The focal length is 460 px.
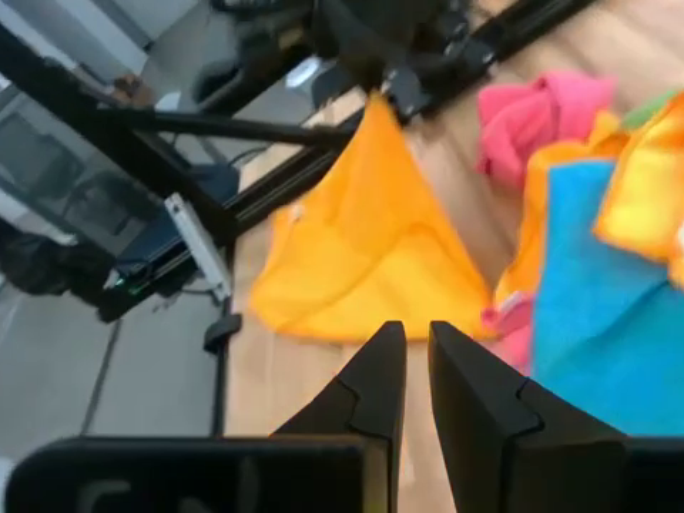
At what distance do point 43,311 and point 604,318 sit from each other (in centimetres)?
410.5

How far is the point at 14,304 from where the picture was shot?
12.712 feet

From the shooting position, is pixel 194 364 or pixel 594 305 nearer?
pixel 594 305

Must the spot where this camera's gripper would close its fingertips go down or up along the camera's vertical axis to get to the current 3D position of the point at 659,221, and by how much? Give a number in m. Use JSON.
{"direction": "up", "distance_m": 0.039}

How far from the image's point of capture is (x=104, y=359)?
254.8 centimetres

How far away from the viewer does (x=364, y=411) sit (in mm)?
63

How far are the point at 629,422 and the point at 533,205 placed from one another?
176 mm

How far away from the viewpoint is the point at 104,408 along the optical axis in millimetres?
2251

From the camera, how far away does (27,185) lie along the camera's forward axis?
5.397 feet

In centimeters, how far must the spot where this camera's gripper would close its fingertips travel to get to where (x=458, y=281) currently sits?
28.8

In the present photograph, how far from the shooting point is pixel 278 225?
0.62m

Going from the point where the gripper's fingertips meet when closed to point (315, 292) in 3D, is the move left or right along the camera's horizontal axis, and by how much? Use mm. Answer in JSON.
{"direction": "left", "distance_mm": 46}

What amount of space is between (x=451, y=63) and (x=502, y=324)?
1.182 feet

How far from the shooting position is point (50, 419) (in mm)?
2503

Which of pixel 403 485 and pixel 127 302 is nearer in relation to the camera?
pixel 403 485

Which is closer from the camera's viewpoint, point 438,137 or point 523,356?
point 523,356

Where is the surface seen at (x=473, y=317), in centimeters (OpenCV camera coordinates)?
(10.5, 4.8, 35.7)

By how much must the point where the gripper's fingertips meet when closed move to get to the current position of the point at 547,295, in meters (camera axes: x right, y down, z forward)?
(0.111, 0.005, 0.173)

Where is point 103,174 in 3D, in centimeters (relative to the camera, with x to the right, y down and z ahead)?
(-92.7, -32.0, 186.5)

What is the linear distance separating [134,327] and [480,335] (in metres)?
2.57

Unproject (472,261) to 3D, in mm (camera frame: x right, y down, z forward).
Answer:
(117, 4, 404)

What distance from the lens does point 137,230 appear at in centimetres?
190.9

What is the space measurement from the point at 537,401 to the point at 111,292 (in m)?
0.80

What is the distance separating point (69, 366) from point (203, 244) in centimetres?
262.1

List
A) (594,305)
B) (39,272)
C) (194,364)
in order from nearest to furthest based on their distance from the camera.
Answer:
(594,305), (39,272), (194,364)

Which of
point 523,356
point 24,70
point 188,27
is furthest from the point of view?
point 188,27

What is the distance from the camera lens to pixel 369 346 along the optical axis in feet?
0.29
